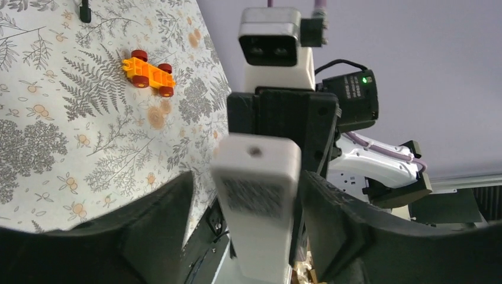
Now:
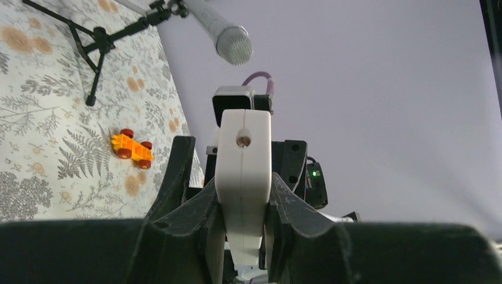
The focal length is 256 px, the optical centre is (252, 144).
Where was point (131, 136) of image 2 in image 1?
[145, 59]
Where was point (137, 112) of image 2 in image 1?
[148, 26]
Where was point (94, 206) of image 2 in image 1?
[117, 146]
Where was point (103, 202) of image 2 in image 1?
[127, 140]
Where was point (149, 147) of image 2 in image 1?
[169, 70]
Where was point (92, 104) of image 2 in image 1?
[88, 19]
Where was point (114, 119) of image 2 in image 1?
[121, 38]
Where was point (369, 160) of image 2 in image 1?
[432, 73]
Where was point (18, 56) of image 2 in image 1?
out of view
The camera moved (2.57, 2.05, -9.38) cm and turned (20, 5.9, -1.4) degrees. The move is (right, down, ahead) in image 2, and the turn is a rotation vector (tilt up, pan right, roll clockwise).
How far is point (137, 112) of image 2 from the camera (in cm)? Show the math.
Match in image 1: (148, 26)
Lens distortion: small
Corrected for the turn = (148, 26) rotated by (-20, -5.9, 1.4) degrees = (129, 117)
Parallax in x = 129 - 137 = -8 px, too small to triangulate
Depth ≈ 63.7 cm
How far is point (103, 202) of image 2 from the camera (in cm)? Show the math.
Match in image 1: (127, 140)
Lens distortion: small
Corrected for the turn = (127, 140) rotated by (-20, -5.9, 1.4) degrees = (83, 231)
Parallax in y = 231 - 202 = 29 px
Pixels from centre = 231 - 144 = 87 px
Depth = (focal length × move down - pixels from centre × move ahead) / parallax = (256 × 2.05 - 87 × (-9.38)) / 29 = (524.8 - (-816.06)) / 29 = 1340.86 / 29 = 46.2 cm
